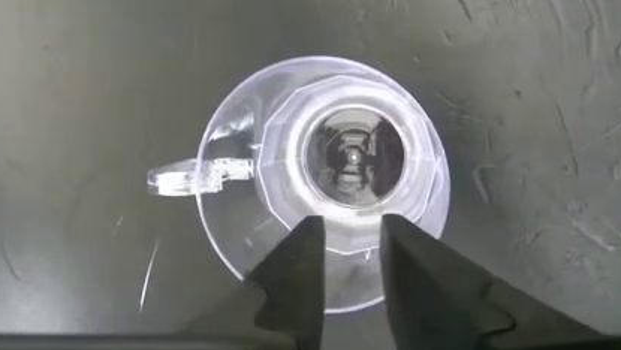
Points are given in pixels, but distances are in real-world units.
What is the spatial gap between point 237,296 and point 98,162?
0.668 feet

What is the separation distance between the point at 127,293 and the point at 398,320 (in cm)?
19.5

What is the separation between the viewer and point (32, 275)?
0.264 m

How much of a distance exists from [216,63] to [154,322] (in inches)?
5.26

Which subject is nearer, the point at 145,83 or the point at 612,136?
the point at 612,136

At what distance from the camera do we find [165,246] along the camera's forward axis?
24.0cm

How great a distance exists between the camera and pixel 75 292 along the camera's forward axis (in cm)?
25.8

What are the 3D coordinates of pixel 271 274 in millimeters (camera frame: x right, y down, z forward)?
(-6, 15, 75)

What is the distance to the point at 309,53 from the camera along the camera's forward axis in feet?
0.687

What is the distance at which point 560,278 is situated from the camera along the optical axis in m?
0.195

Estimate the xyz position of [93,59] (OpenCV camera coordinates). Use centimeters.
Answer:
(-10.9, -5.8, 23.8)

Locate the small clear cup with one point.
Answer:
(325,172)

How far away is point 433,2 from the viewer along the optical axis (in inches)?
7.60

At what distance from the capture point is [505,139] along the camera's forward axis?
0.193m

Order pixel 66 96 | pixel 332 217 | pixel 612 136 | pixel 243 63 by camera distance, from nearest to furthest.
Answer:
pixel 332 217, pixel 612 136, pixel 243 63, pixel 66 96

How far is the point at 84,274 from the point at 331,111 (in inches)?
7.15

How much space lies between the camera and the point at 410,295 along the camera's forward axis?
0.276ft
